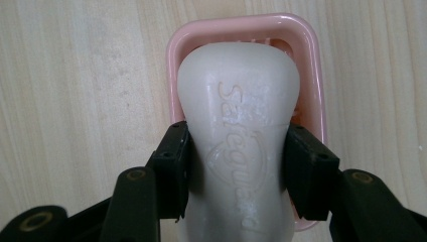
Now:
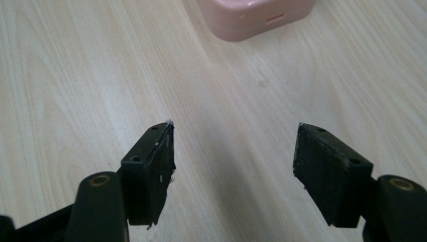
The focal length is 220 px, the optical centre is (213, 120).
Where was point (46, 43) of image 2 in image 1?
[10, 157]
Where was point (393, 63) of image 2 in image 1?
out of view
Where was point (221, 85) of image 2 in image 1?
out of view
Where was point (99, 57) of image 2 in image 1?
[64, 190]
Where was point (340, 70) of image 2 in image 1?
out of view
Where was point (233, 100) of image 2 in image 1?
out of view
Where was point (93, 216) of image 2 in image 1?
on the gripper
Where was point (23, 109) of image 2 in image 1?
out of view
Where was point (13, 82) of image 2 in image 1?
out of view
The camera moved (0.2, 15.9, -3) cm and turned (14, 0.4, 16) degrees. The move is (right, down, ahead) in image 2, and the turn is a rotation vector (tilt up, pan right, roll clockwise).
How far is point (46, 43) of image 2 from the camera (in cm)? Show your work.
Same point in image 1: (10, 157)
Lens distortion: small
Without the rotation = (10, 157) rotated by (-14, -0.4, -16) degrees = (12, 280)
Shift in y = 280 - 43 = 237 px
Pixels from centre = 280 - 120 = 160 px
Depth = (focal length * move down - pixels from centre * move ahead) / shift = (220 * 15.9 - 160 * (-3)) / 237 = (3498 - (-480)) / 237 = 3978 / 237 = 16.8 cm
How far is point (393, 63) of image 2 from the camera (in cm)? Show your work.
Same point in image 1: out of view, so can't triangulate
Estimated depth: about 16.0 cm
